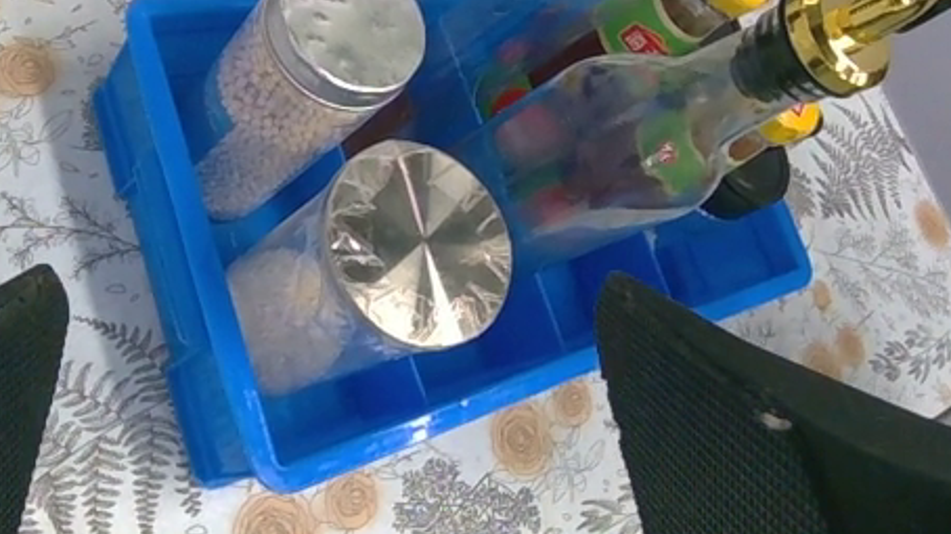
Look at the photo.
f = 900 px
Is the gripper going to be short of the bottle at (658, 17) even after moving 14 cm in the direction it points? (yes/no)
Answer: Yes.
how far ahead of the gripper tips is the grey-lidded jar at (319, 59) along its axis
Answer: The along-axis distance from the fingertips to the grey-lidded jar at (319, 59) works out to 13.8 cm.
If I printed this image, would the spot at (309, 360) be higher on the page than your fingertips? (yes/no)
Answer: No.
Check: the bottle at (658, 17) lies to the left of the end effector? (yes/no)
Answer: No.
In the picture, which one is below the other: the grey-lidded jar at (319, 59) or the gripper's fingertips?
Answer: In the picture, the gripper's fingertips are below the grey-lidded jar at (319, 59).
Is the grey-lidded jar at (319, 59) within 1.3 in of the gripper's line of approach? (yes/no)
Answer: No.
